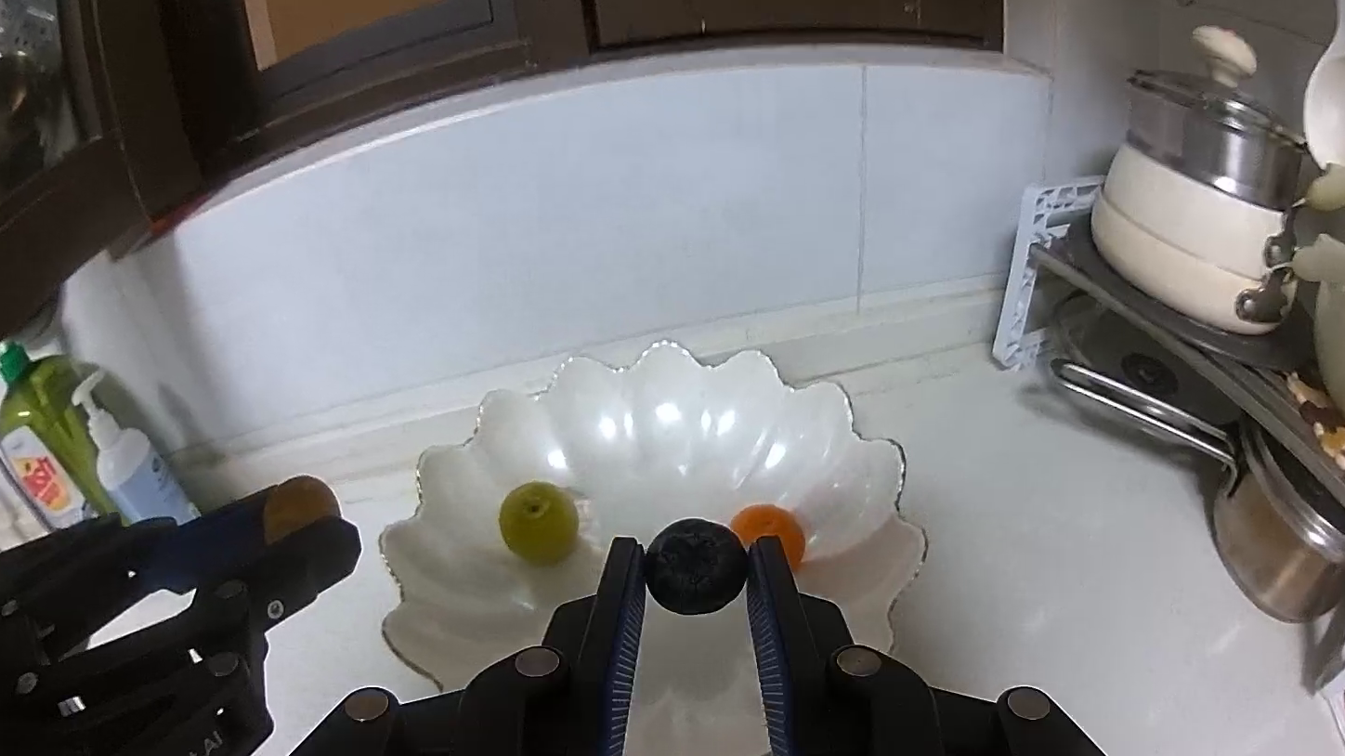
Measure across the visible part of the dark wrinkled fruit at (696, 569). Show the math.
True span ≈ 2.1 cm
Edges: (696, 519), (696, 614)
Apparent span = 614 - 519 = 95 px
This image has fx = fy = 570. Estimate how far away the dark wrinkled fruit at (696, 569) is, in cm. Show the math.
Depth = focal length × true span / apparent span = 570 × 2.1 / 95 = 12.6 cm
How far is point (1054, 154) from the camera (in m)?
0.395
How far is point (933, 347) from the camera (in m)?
0.475
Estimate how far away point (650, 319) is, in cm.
41.9
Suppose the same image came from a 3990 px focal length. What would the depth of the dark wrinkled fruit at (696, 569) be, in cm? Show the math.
Depth = focal length × true span / apparent span = 3990 × 2.1 / 95 = 88.2 cm
